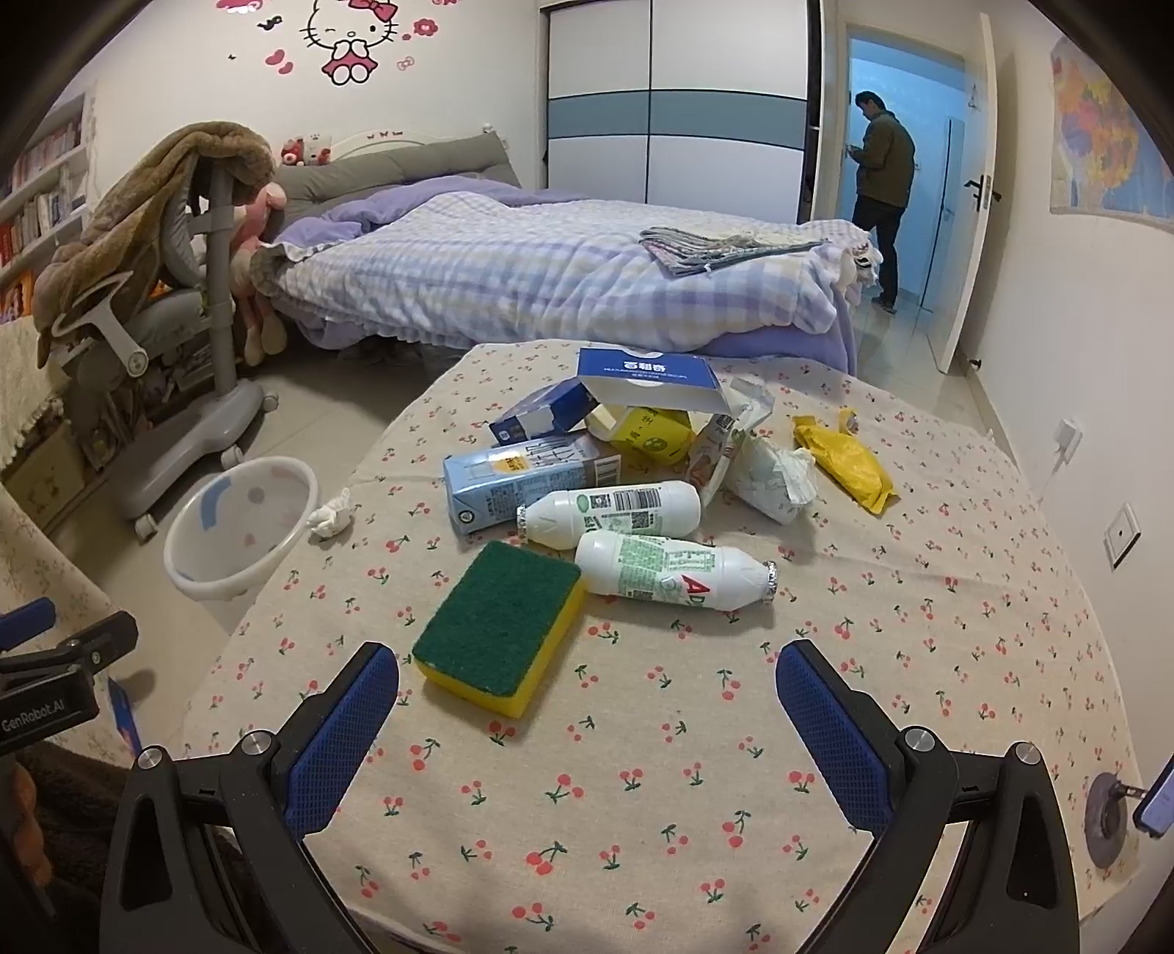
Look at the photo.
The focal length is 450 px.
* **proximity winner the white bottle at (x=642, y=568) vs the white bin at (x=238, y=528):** white bottle
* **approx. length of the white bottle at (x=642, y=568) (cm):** 11.6
